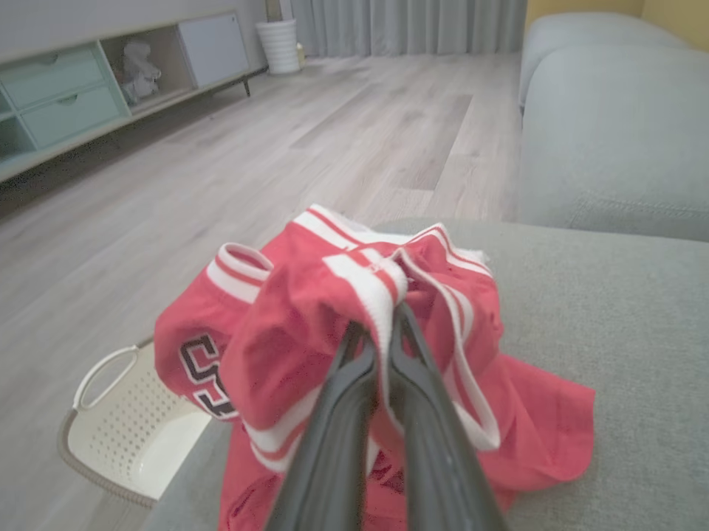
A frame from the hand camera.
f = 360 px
[INFO] farther from camera (the cream perforated basket at pixel [130, 436] vs the low cabinet at pixel [18, 110]): The low cabinet.
[INFO] closer: the surface at [533, 302] or the surface at [185, 241]: The surface at [533, 302].
[INFO] foreground pick, the surface at [670, 512] vs the surface at [416, 165]: The surface at [670, 512].
[INFO] the surface at [118, 46]–the surface at [185, 241] distance: 156 cm.
[INFO] the surface at [508, 46] distance from lens: 305 cm.
[INFO] foreground pick, the surface at [118, 46] vs the surface at [640, 214]: The surface at [640, 214].
